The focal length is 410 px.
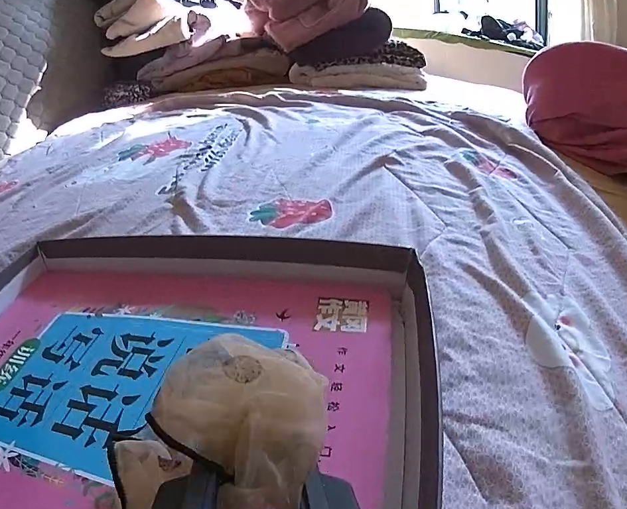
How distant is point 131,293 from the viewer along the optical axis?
0.265 meters

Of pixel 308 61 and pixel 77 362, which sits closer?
pixel 77 362

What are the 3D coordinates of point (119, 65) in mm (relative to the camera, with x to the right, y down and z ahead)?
(-615, -680, 1170)

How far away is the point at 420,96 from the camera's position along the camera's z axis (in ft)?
3.166

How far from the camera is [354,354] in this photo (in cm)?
20.9

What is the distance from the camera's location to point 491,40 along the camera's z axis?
2.307m

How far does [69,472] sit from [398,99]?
752 millimetres

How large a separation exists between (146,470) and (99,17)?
4.987ft

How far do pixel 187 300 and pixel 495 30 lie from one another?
3.056m

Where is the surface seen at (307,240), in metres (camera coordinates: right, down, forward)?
(-0.004, -0.009, 0.267)

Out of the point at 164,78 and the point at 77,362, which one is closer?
the point at 77,362

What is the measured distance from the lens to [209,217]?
0.365m

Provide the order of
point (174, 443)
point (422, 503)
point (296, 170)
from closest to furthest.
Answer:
point (174, 443) < point (422, 503) < point (296, 170)

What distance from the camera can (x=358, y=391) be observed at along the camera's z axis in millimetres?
187

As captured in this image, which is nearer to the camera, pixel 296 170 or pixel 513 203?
pixel 513 203

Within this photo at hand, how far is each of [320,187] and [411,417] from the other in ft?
0.937

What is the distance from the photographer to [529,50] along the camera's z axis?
2.273 metres

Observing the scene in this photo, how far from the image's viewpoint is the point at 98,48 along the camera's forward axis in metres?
1.117

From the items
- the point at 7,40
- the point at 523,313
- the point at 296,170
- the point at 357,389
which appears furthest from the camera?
the point at 7,40

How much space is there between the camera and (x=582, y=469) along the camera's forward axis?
13.9 centimetres

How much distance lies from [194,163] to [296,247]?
275 mm

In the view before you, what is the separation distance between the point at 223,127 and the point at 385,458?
579 millimetres

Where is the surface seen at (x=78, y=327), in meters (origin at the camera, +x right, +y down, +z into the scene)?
(-0.154, 0.043, 0.234)
